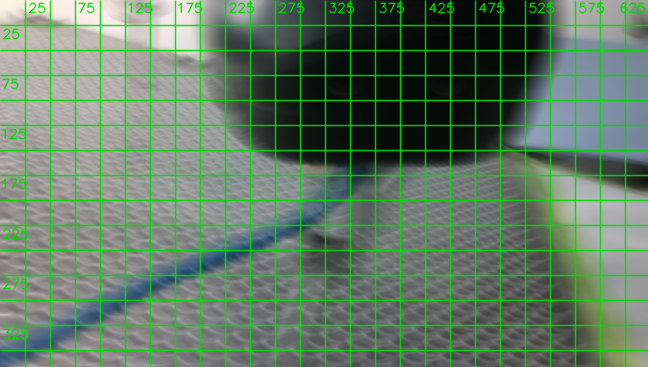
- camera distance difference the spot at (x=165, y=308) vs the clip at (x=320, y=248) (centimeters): 10.1
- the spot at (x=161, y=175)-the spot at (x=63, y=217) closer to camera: spot at (x=63, y=217)
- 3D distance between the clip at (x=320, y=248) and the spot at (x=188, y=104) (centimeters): 45.4
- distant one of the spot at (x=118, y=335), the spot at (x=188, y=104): spot at (x=188, y=104)
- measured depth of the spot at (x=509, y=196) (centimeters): 61.9
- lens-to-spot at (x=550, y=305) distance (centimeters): 44.0
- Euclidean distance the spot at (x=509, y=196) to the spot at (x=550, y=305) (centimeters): 20.9
